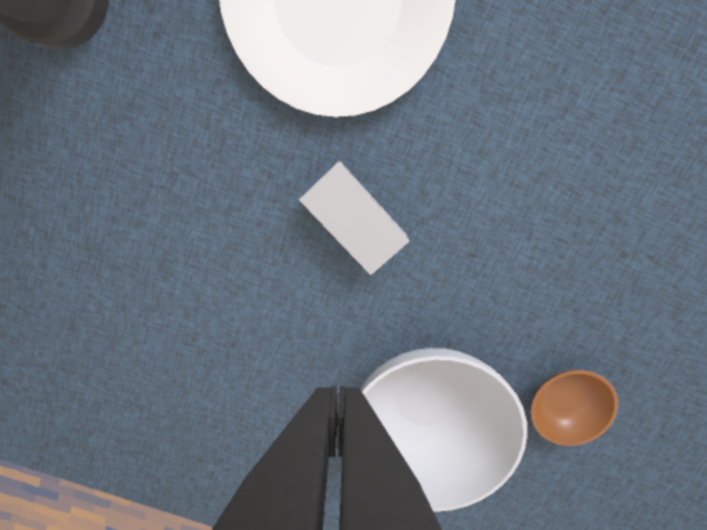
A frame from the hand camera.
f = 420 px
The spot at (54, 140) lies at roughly 35.3 cm from the camera.
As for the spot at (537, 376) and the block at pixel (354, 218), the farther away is the spot at (537, 376).
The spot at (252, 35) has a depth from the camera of 31.8 cm.
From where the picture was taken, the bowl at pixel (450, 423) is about 40.9 cm away.
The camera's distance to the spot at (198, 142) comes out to 35.2 cm.
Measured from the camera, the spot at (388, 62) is 32.4 cm away.
